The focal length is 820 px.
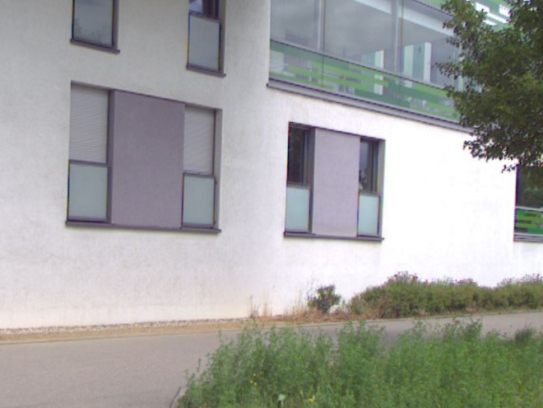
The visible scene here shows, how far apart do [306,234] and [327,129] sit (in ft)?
7.51

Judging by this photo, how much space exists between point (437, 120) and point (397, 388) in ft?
51.5

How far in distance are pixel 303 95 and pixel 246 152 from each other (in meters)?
2.13

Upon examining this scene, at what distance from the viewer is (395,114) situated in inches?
795

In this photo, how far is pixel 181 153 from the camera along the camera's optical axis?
15.0 m

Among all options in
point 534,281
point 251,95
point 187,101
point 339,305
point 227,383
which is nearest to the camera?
point 227,383

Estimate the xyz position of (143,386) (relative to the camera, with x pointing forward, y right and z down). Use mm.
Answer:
(8150, -1305, 1790)

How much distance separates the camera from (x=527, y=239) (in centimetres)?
2528

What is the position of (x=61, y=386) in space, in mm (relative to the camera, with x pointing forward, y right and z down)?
(7767, -2067, 1732)

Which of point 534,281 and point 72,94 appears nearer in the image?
point 72,94

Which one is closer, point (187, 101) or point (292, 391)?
point (292, 391)

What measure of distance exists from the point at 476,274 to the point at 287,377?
16.5 metres

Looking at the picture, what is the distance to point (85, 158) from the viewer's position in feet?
44.3

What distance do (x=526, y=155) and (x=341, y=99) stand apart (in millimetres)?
6303

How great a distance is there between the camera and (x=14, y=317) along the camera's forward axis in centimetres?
1221

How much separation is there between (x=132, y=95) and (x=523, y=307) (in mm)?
12318

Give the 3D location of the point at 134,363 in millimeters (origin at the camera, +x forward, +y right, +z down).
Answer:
(9583, -1641, 1833)

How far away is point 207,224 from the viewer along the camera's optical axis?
15572mm

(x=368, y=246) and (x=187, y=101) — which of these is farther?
(x=368, y=246)

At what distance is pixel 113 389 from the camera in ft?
25.9

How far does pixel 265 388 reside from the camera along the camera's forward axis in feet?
25.5

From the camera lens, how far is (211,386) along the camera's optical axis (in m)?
7.25

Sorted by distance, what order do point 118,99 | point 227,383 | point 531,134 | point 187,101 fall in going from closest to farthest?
point 227,383, point 531,134, point 118,99, point 187,101
